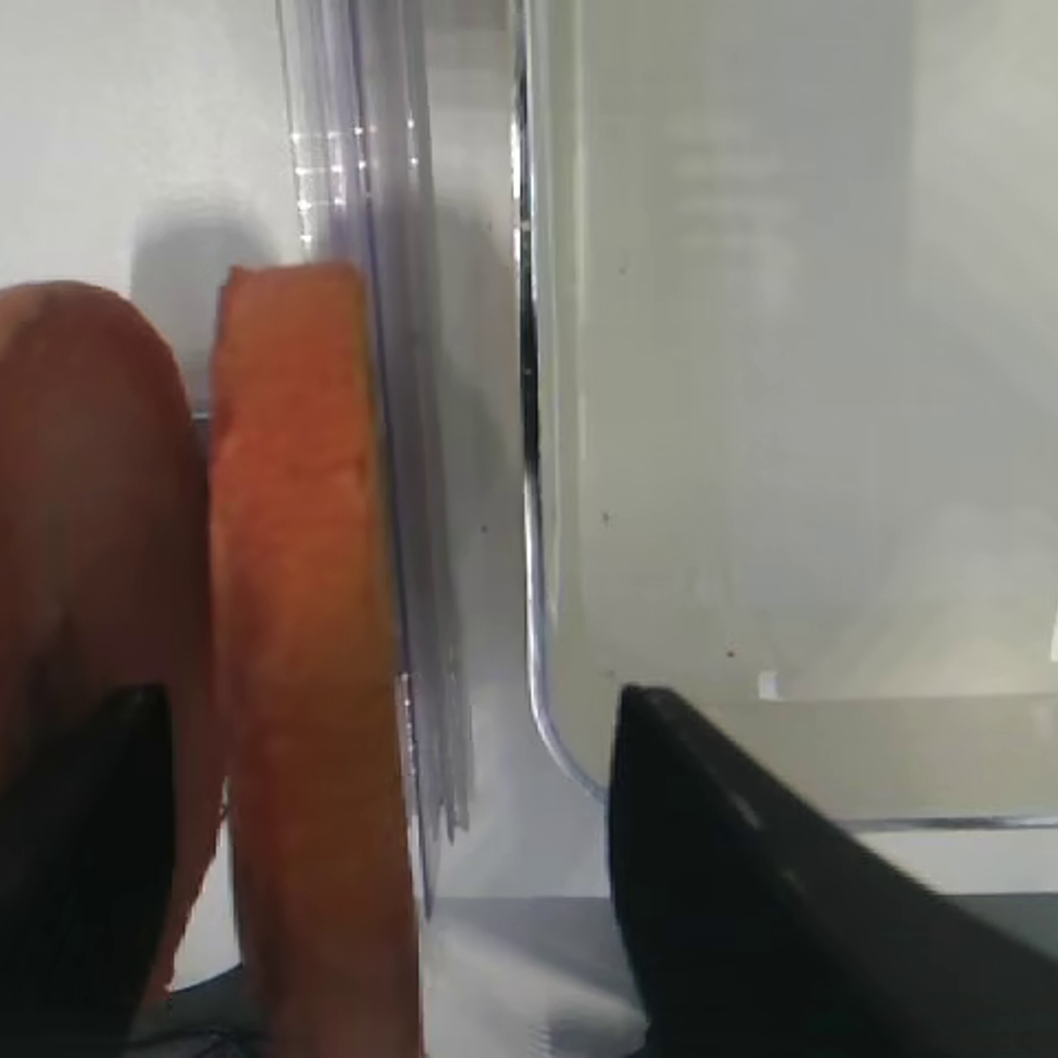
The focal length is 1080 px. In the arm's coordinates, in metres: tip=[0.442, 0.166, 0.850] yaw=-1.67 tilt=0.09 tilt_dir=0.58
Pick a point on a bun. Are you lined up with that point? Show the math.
Bun: at (307, 664)
Going straight down, the gripper lands at: (395, 729)
Gap right in the picture ~ -0.007 m
Gap up in the picture ~ 0.019 m
Picture right, in the arm's axes = (cos(yaw), sin(yaw)) = (cos(-1.67), sin(-1.67)) = (-0.099, -0.995)
Picture up, in the arm's axes = (-sin(yaw), cos(yaw)) = (0.995, -0.099)
Move = gap right * picture right + gap up * picture up = -0.007 * (-0.099, -0.995) + 0.019 * (0.995, -0.099) = (0.020, 0.005) m
Goal = tip + move = (0.442, 0.166) + (0.020, 0.005) = (0.462, 0.171) m
Distance to move = sqrt(0.020**2 + 0.005**2) = 0.021 m
Lined up (within 0.02 m)? 0.021 >= 0.02, so no
